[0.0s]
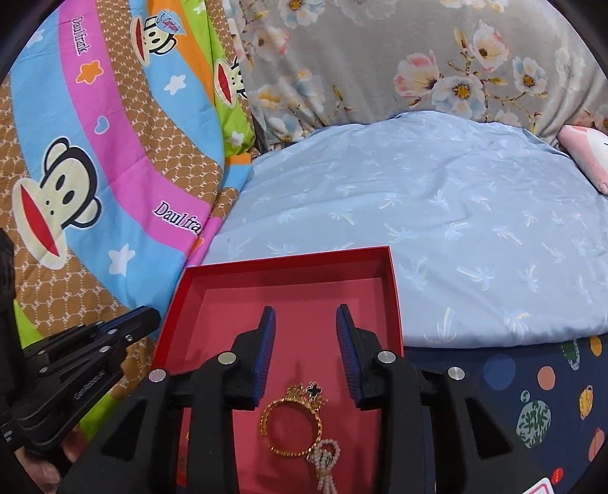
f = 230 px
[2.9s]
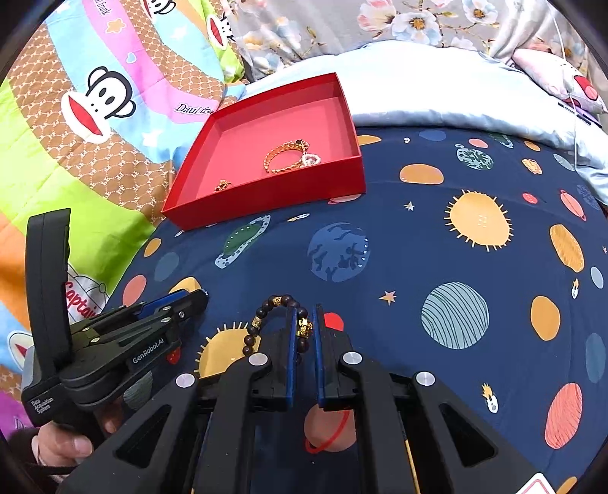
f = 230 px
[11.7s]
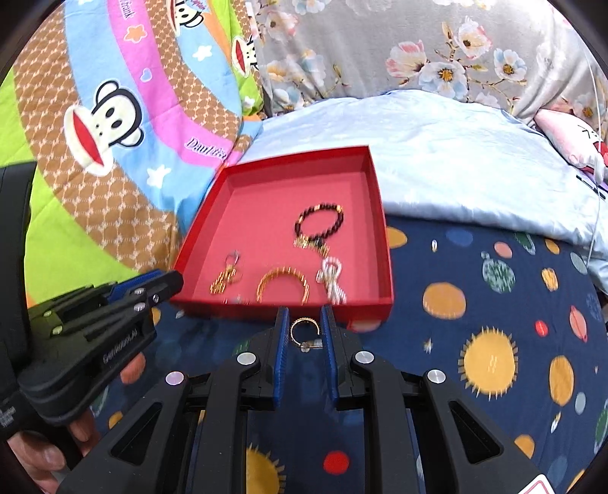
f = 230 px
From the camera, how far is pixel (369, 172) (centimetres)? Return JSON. {"value_cm": 31.3}
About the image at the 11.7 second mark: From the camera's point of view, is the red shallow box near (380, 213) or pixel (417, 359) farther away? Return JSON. {"value": "red shallow box near (380, 213)"}
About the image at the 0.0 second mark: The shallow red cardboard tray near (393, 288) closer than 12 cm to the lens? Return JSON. {"value": false}
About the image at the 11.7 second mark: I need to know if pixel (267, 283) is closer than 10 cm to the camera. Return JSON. {"value": false}
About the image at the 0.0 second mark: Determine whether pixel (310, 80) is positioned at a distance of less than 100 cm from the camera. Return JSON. {"value": true}
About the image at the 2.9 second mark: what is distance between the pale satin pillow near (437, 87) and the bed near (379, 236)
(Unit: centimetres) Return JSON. {"value_cm": 40.3}
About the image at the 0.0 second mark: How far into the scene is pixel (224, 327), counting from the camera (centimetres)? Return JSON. {"value_cm": 25.8}
